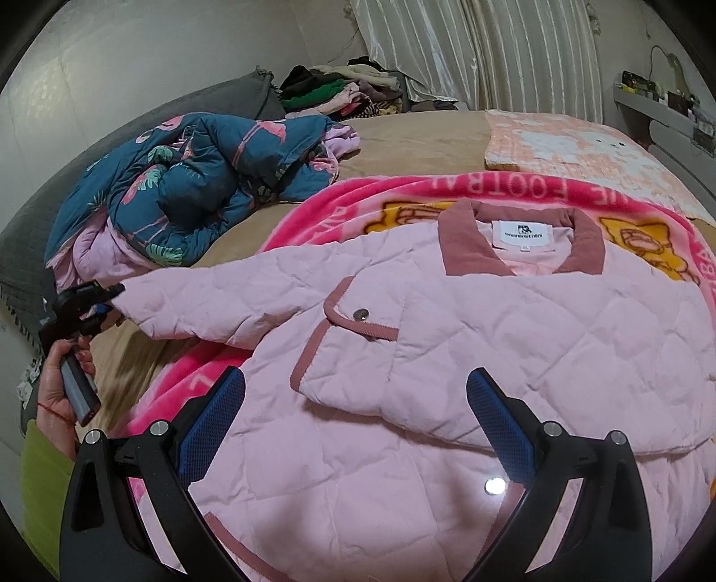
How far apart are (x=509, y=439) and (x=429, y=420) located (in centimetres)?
10.6

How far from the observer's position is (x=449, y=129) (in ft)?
2.88

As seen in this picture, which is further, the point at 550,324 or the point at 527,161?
the point at 527,161

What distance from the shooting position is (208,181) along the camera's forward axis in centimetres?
59.9

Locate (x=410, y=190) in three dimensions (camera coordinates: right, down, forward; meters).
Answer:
(0.101, -0.192, 0.477)

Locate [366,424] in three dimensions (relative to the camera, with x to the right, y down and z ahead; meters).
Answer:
(0.009, 0.105, 0.203)

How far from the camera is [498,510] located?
0.12 meters

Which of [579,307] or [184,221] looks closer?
[579,307]

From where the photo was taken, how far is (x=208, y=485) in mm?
175

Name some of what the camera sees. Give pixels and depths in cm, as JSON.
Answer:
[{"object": "peach patterned mat", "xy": [568, 143], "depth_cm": 59.1}, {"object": "bright pink blanket", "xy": [402, 196], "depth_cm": 48.1}, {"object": "crumpled teal flamingo-print duvet", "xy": [192, 179], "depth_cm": 58.4}, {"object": "pale pink quilted jacket", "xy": [513, 340], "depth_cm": 18.6}]

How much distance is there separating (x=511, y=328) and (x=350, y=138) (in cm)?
87.7

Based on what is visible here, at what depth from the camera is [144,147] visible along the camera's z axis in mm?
563

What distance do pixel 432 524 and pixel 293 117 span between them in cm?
213.0

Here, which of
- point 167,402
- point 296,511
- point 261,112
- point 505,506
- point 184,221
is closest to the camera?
point 505,506

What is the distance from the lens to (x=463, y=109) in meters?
1.76

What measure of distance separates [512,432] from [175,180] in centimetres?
81.1

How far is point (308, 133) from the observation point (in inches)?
28.02

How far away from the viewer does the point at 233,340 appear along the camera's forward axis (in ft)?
0.99
